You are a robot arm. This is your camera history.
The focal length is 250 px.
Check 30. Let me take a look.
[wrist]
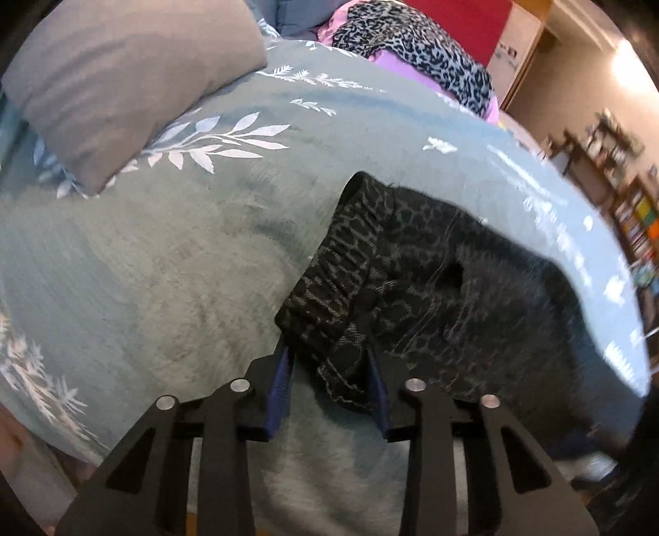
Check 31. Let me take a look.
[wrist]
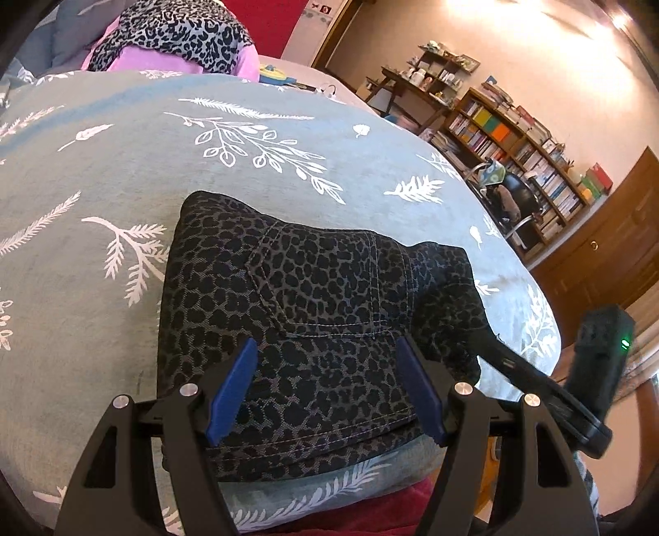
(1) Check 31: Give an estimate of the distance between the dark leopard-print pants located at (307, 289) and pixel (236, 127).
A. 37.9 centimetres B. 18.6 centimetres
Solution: A. 37.9 centimetres
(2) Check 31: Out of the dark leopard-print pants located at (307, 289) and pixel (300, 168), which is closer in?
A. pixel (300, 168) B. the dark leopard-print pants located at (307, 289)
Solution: B. the dark leopard-print pants located at (307, 289)
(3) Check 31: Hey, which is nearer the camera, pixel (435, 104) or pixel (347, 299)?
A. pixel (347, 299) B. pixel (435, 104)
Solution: A. pixel (347, 299)
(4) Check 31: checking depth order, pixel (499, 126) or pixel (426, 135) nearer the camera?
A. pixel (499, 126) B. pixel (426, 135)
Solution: A. pixel (499, 126)
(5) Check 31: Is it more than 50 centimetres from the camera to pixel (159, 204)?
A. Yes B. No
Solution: B. No
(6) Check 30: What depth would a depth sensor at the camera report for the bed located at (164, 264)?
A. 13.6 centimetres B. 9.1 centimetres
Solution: A. 13.6 centimetres
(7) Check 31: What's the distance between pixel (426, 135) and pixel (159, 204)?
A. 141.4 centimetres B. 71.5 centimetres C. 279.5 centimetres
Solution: C. 279.5 centimetres
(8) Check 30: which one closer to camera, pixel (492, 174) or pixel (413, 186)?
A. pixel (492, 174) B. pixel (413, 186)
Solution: B. pixel (413, 186)
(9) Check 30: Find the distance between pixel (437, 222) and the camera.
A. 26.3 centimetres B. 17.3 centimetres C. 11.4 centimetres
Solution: B. 17.3 centimetres
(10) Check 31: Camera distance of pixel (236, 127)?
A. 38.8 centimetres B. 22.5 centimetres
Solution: A. 38.8 centimetres
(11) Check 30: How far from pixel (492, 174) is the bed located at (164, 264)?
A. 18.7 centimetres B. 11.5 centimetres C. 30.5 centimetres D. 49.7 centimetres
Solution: D. 49.7 centimetres
